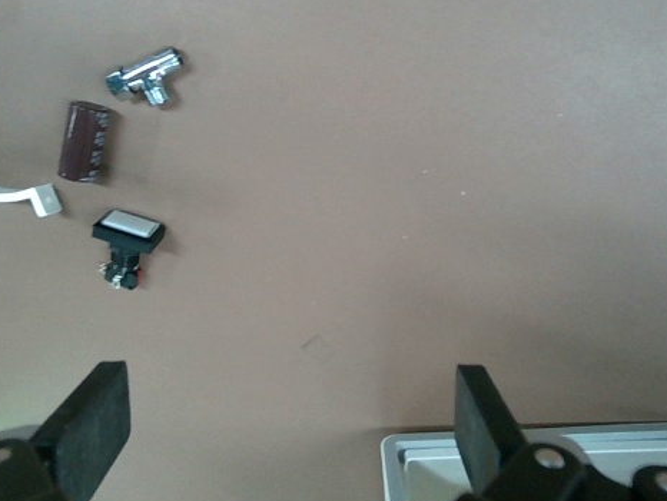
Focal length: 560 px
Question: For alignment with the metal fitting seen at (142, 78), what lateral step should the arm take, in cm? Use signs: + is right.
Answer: -13.2

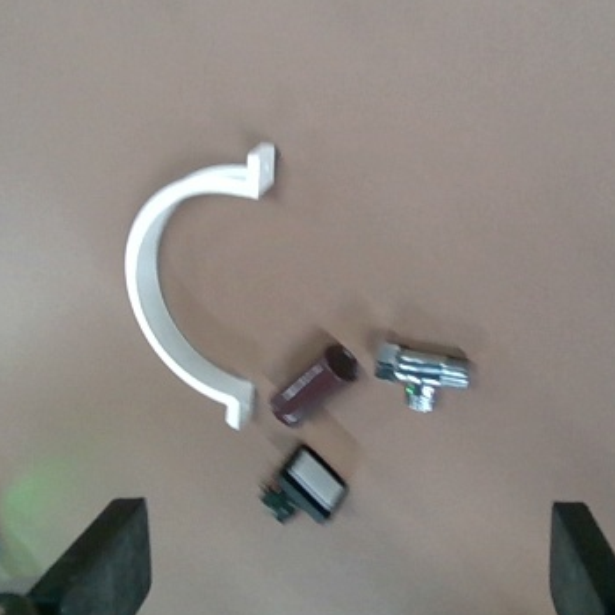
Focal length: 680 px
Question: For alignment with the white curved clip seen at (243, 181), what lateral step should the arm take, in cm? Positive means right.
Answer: -8.0

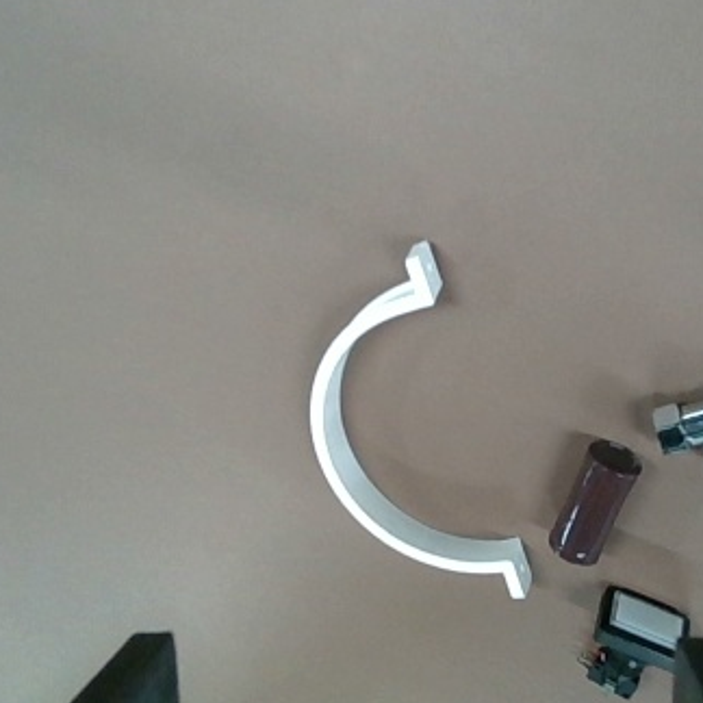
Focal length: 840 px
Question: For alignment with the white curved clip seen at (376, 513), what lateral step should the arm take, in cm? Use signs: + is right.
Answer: -4.7

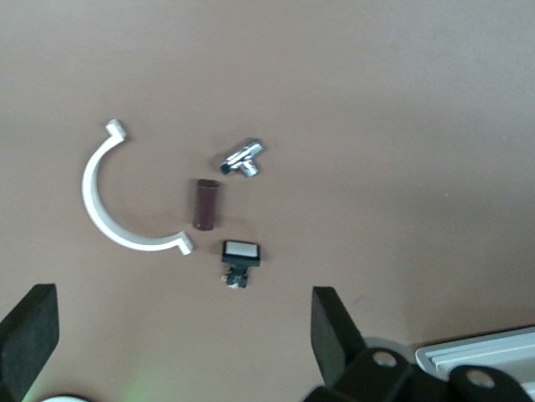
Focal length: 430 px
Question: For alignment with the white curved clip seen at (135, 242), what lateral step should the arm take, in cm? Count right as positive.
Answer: -9.2

